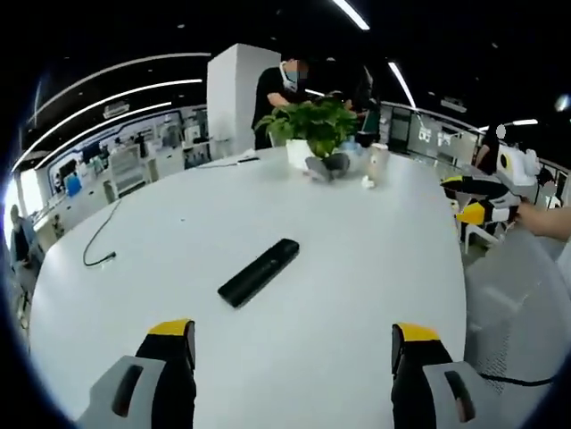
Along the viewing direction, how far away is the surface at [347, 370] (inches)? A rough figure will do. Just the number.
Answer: 6
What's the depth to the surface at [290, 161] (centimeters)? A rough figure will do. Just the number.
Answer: 78
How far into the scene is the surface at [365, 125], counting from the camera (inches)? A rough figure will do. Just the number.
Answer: 57
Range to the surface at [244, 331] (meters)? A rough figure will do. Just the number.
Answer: 0.19
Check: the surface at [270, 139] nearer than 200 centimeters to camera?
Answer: Yep
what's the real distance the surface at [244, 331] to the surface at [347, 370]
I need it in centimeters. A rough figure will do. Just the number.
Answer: 12
